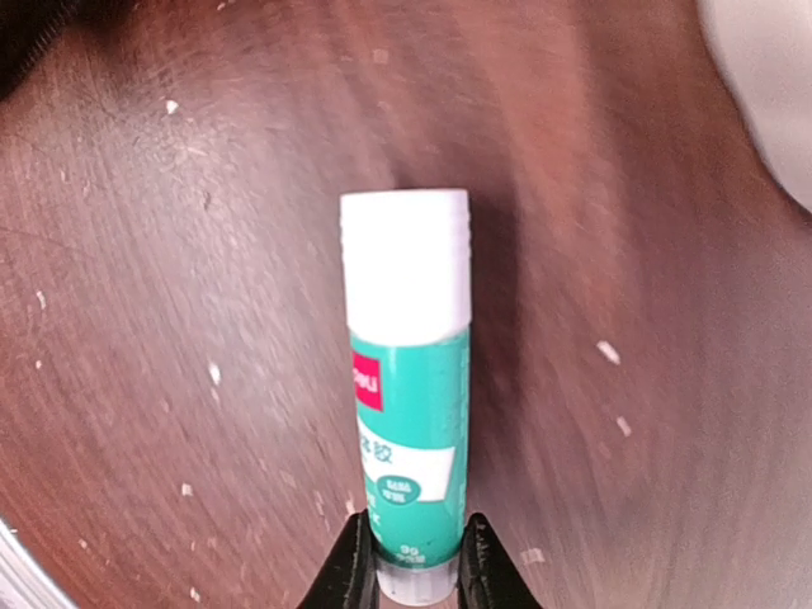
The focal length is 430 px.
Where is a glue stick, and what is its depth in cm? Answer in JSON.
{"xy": [404, 237], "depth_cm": 6.0}
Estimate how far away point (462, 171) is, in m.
0.079
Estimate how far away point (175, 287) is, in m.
0.089
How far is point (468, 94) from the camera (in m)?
0.075
